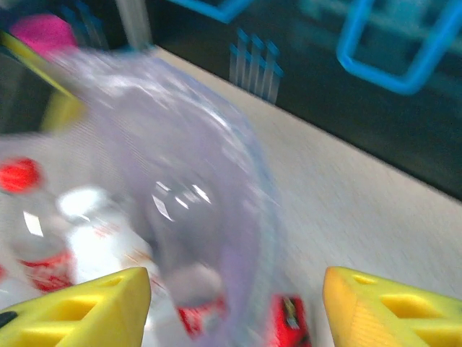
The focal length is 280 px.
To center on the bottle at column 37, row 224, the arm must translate left.
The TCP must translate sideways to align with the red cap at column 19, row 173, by 17 cm to the left.
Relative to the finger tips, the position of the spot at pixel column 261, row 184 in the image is higher.
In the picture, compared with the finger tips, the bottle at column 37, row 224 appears higher.
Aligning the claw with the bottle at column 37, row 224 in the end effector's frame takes 18 cm to the left and 8 cm down.
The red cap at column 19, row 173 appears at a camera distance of 23 cm.
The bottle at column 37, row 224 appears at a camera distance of 25 cm.
